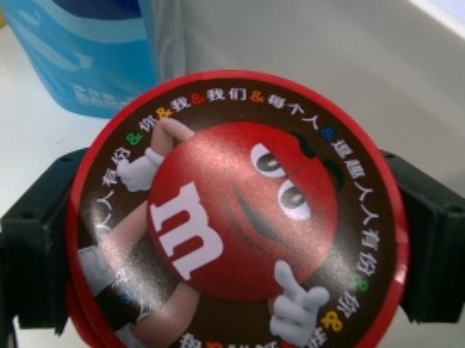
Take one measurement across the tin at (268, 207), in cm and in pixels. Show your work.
True size ≈ 6.6 cm
Endpoints: (70, 207), (403, 207)
Size in pixels = 403 - 70 = 333 px
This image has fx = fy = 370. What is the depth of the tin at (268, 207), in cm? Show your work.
Distance = focal length * true size / size in pixels = 370 * 6.6 / 333 = 7.3 cm
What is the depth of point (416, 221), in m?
0.07
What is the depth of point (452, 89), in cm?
10.9
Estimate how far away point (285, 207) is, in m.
0.07
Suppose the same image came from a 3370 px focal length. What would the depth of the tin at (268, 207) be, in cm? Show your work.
Distance = focal length * true size / size in pixels = 3370 * 6.6 / 333 = 66.8 cm
